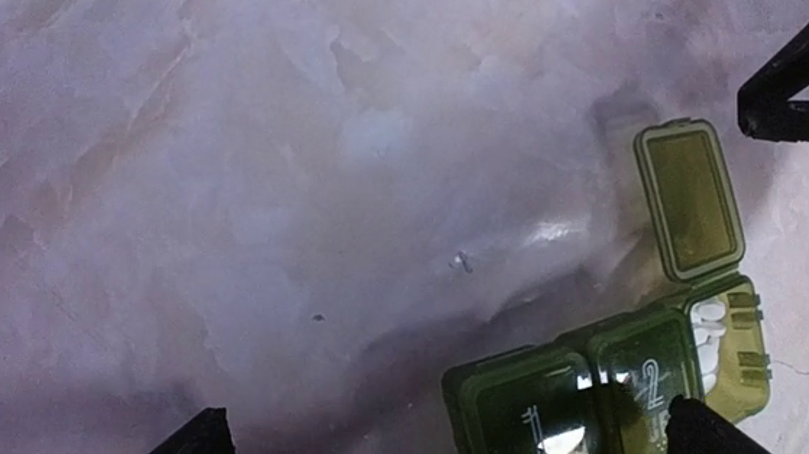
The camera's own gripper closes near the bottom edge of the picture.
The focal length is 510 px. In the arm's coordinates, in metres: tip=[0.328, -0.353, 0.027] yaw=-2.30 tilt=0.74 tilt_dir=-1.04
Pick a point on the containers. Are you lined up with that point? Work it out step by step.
Containers: pixel (588, 409)
Where the gripper would land if it went straight down: (450, 438)
Gap right in the picture ≈ 0.028 m
Gap up in the picture ≈ 0.003 m
Picture right, in the arm's axes = (cos(yaw), sin(yaw)) = (cos(-2.30), sin(-2.30)) = (-0.666, -0.746)
Picture up, in the arm's axes = (-sin(yaw), cos(yaw)) = (0.746, -0.666)
Move = gap right × picture right + gap up × picture up = 0.028 × (-0.666, -0.746) + 0.003 × (0.746, -0.666) = (-0.016, -0.023) m
New position = tip + move = (0.328, -0.353) + (-0.016, -0.023) = (0.312, -0.376) m
Length of the move = √((-0.016)² + (-0.023)²) = 0.028 m
Lined up (within 0.02 m)? 0.028 ≥ 0.02, so no
